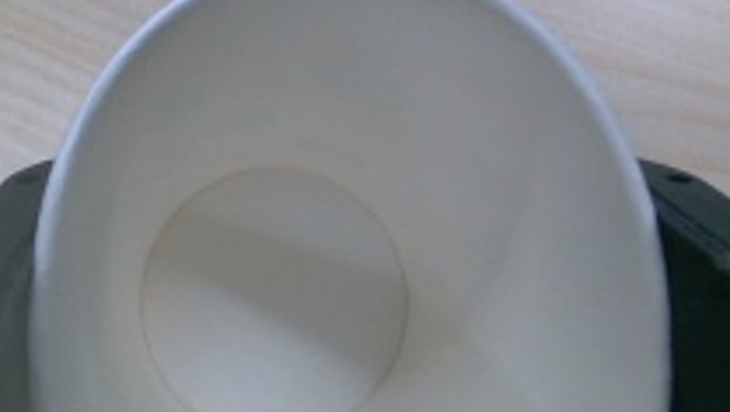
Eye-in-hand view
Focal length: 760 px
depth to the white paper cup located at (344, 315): 143 millimeters
